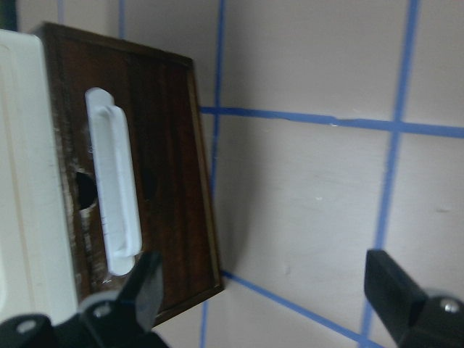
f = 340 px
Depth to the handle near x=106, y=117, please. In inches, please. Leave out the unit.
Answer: 14.3
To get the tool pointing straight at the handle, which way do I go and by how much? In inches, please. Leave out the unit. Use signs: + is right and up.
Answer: -6.2, 2.1
